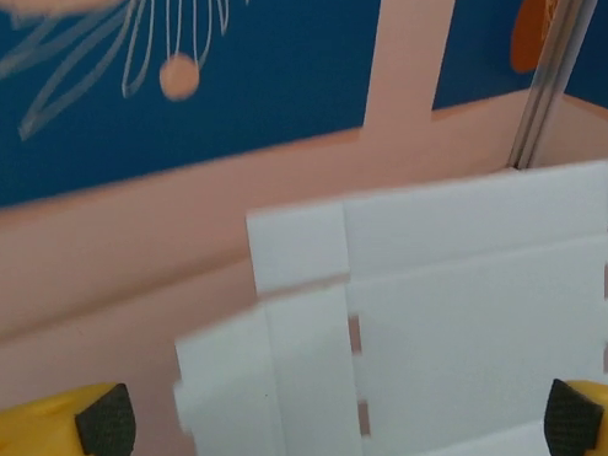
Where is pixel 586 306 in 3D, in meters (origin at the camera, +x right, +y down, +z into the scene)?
(0.153, 0.043, 0.252)

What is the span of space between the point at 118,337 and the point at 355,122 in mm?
350

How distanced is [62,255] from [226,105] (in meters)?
0.20

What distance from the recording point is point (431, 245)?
226mm

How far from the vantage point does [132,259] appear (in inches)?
19.47

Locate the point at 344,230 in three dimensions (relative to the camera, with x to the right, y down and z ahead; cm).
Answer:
(1.8, 0.1, 21.6)

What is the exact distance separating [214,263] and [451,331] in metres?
0.36

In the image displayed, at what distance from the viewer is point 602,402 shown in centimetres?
7.5

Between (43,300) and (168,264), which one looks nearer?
(43,300)

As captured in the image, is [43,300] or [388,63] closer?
[43,300]

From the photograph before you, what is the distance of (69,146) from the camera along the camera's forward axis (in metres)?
0.40

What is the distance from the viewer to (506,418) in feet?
0.84

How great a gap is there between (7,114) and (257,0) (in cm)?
22.3

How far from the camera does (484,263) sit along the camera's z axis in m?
0.24

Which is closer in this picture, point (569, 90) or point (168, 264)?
point (168, 264)

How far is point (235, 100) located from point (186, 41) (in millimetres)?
74

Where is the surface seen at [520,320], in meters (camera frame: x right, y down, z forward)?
(0.113, 0.048, 0.246)

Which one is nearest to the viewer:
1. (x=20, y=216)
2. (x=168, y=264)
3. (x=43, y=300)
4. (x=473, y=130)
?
(x=20, y=216)

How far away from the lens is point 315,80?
513 millimetres

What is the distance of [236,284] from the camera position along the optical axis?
20.94 inches

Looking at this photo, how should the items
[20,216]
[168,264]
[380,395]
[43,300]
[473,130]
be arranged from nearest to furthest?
[380,395] < [20,216] < [43,300] < [168,264] < [473,130]

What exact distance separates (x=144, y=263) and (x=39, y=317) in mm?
105

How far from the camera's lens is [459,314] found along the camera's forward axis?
238 mm
